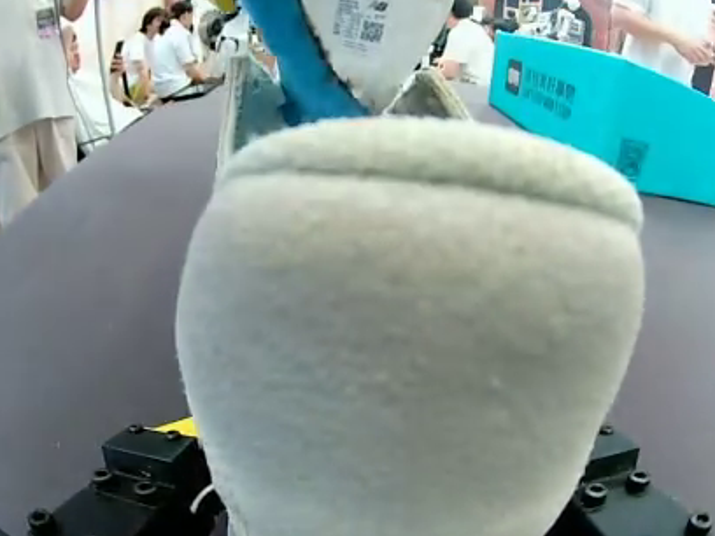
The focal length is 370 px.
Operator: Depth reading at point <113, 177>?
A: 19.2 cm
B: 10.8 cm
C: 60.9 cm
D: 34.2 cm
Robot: D
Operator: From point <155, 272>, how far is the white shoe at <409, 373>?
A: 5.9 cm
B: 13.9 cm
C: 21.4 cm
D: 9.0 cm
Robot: C
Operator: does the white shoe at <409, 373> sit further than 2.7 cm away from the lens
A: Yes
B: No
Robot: A
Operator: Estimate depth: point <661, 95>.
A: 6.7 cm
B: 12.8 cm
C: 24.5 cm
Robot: C
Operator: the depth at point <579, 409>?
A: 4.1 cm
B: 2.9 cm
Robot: A
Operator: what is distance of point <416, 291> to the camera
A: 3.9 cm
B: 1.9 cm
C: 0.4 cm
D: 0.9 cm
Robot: A
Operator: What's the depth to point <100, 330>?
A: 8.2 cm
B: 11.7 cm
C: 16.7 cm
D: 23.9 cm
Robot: C
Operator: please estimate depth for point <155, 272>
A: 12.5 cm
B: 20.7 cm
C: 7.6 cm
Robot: B
